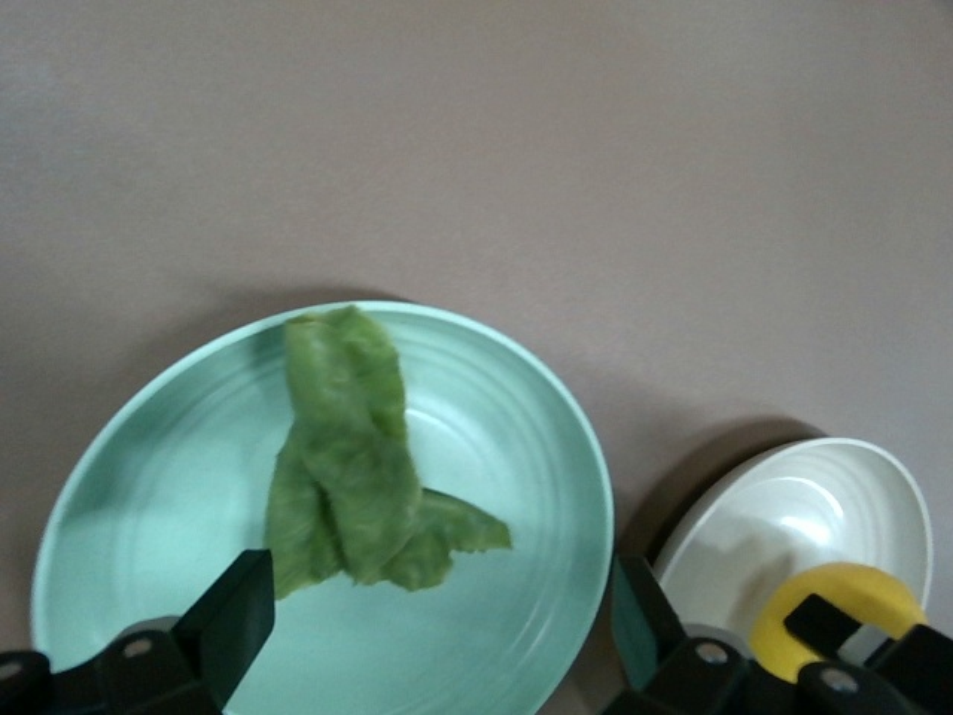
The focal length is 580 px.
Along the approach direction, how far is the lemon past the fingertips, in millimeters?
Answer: approximately 73 mm
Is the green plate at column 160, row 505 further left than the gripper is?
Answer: yes
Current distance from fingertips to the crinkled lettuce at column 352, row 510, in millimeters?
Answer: approximately 44 mm
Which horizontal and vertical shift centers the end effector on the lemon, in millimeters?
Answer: right by 173 mm, down by 41 mm
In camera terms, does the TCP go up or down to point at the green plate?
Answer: up
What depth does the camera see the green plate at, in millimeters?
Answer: approximately 184 mm
